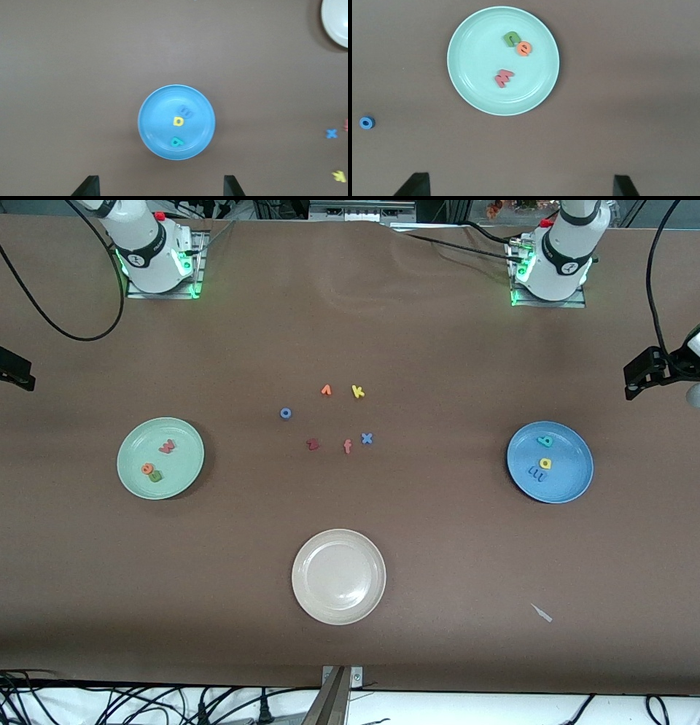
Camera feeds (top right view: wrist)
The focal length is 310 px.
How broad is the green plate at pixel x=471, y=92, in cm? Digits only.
19.9
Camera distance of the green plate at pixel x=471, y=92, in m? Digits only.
0.579
